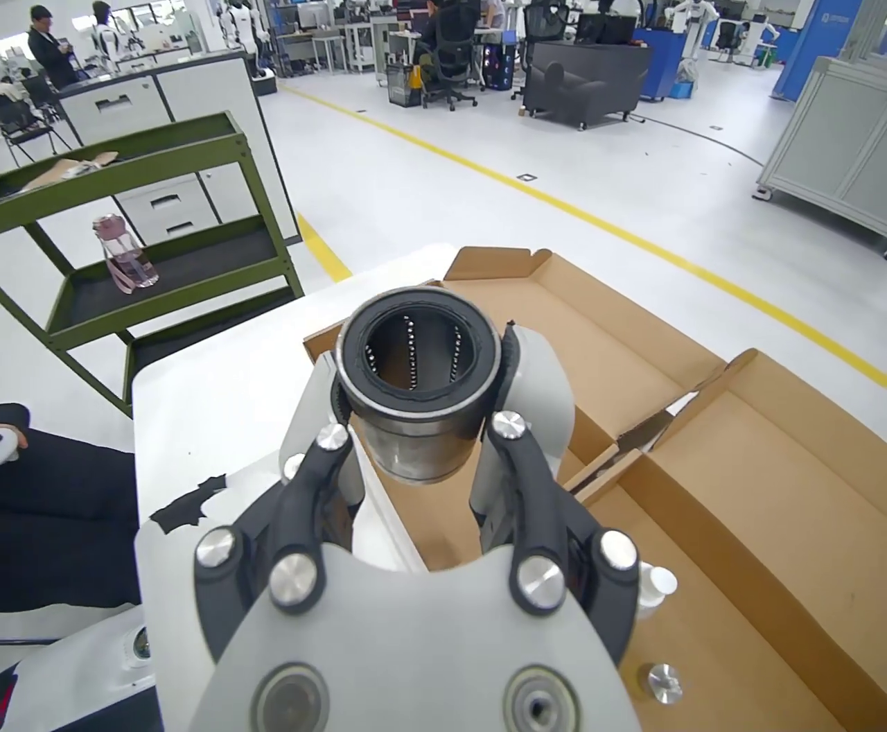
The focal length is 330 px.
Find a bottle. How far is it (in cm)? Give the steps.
Pixel: (130, 267)
Edges: (106, 263), (138, 243)
Span in the image = sqrt((138 - 106)^2 + (263 - 243)^2) = 38 px
True span: about 10.4 cm
Depth = focal length * true span / span in the image = 330 * 10.4 / 38 = 90.3 cm
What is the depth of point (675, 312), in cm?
133.4
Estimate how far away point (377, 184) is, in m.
2.33
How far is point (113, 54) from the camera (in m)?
3.30
